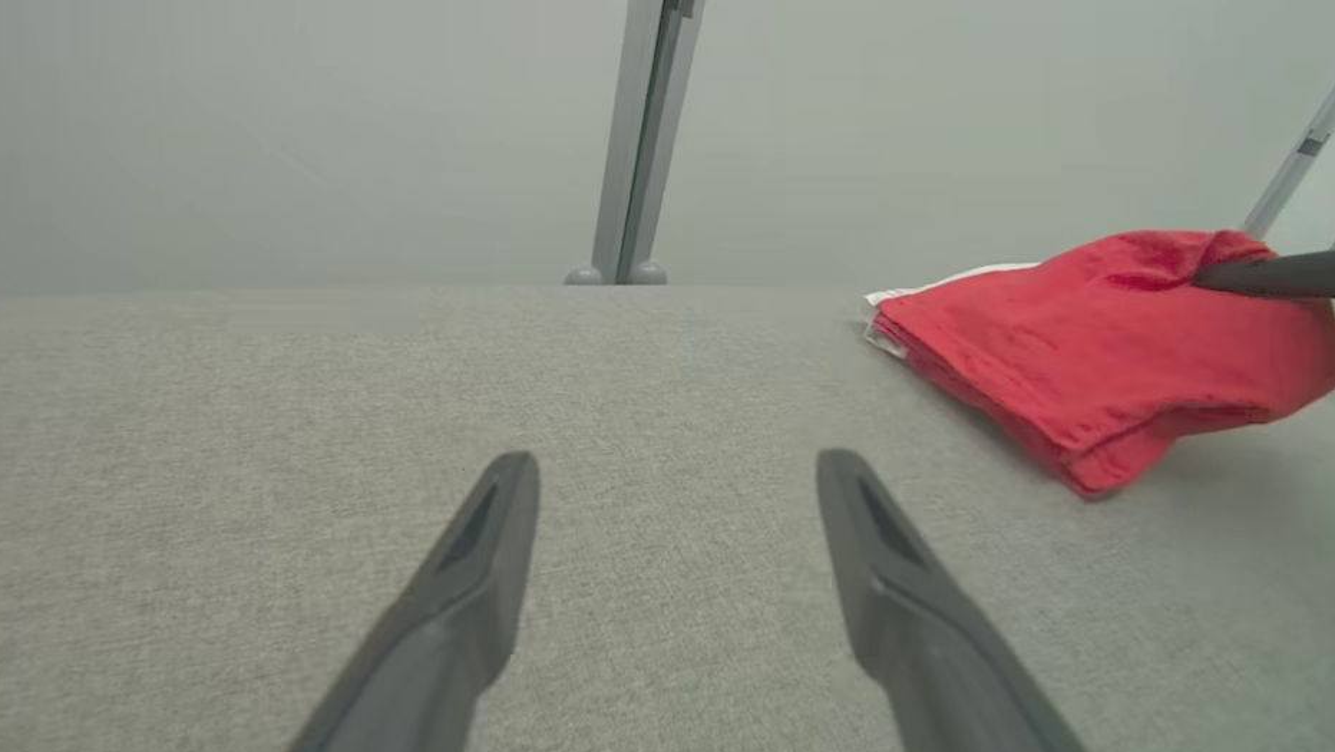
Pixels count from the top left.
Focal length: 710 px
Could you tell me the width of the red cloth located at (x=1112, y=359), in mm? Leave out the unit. 160
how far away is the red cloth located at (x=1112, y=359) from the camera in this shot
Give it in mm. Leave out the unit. 310
